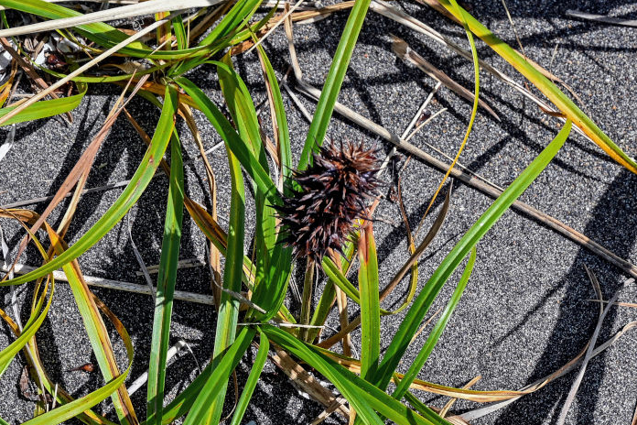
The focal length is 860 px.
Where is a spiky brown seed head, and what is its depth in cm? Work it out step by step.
Pixel: (329, 200)
Endpoints: (295, 256), (363, 145)
Apparent size = √((363 - 295)² + (256 - 145)²) = 130 px
Physical size ≈ 5.0 cm
Depth = focal length × physical size / apparent size = 860 × 5.0 / 130 = 33.1 cm
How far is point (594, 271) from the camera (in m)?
0.427
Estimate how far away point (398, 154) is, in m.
0.423
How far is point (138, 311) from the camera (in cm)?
41.4
